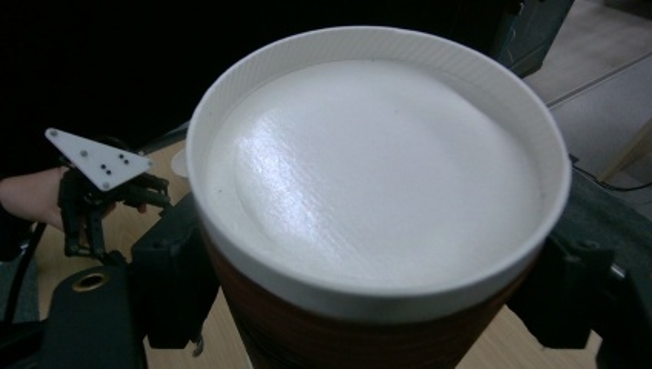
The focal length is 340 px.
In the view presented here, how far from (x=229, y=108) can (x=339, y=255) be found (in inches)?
1.81

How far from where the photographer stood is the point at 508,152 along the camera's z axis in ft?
0.250

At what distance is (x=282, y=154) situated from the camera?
0.250 feet

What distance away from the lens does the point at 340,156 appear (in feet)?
0.249

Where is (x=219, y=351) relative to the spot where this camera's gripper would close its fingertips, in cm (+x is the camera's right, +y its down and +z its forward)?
(-14.2, 20.4, 30.6)

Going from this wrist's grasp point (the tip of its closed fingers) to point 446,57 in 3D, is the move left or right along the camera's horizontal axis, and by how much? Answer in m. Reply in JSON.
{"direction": "right", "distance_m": 0.024}

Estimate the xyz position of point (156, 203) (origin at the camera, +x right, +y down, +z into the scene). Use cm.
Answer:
(-20.9, 2.4, 41.2)

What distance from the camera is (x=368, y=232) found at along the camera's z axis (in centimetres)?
6.5

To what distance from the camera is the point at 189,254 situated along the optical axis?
0.236 ft

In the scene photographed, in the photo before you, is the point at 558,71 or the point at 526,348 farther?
the point at 558,71

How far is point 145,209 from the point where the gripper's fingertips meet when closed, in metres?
0.407

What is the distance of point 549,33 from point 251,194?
2.365 meters

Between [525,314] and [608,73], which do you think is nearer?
[525,314]

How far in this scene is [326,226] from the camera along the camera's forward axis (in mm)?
66

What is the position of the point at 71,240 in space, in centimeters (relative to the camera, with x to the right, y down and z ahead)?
(-25.6, 5.7, 33.4)

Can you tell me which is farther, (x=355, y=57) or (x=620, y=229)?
(x=620, y=229)

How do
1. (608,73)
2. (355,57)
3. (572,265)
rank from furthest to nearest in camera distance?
(608,73), (355,57), (572,265)

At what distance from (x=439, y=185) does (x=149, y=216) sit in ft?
1.919

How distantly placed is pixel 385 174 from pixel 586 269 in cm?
4.4

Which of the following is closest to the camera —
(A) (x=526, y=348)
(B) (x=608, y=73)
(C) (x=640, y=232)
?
(A) (x=526, y=348)

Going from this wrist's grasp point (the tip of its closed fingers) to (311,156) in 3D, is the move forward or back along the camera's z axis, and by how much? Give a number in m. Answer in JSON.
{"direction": "back", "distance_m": 0.037}

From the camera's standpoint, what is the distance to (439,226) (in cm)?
6.6

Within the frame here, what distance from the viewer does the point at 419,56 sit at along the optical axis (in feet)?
0.304

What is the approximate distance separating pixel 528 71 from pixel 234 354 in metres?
2.216

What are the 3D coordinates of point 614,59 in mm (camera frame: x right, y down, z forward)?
(1840, -796, 2113)

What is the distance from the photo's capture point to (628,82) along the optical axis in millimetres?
1944
